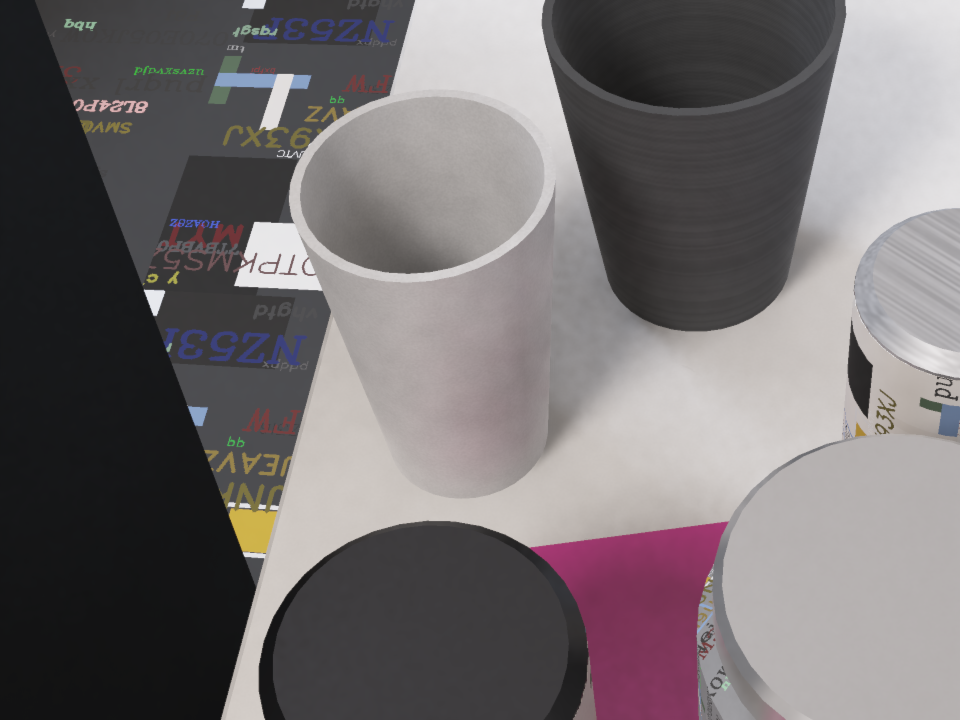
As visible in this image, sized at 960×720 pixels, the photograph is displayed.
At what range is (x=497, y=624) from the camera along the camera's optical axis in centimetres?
40.4

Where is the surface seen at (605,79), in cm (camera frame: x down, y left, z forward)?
(-9.0, -4.0, 58.2)

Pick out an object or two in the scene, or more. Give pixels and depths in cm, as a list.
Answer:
- cup (450, 327): 48.7 cm

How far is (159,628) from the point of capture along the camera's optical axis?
1011 mm

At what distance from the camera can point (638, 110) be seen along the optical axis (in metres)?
0.506

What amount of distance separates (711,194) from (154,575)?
55.3 cm

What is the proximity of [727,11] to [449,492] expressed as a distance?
17.5 cm

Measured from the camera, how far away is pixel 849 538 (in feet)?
1.214

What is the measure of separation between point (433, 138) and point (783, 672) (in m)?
0.223

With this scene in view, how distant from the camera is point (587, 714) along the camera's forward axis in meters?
0.406

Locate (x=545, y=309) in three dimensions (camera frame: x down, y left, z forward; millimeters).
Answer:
(-14, -19, 515)

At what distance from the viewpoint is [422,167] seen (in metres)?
0.530

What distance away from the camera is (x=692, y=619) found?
525 millimetres

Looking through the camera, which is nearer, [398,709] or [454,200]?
[398,709]

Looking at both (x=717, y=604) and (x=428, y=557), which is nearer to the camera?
(x=717, y=604)

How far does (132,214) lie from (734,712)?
124.3 centimetres

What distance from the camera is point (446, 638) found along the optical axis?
403 millimetres

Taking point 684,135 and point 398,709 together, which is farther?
point 684,135
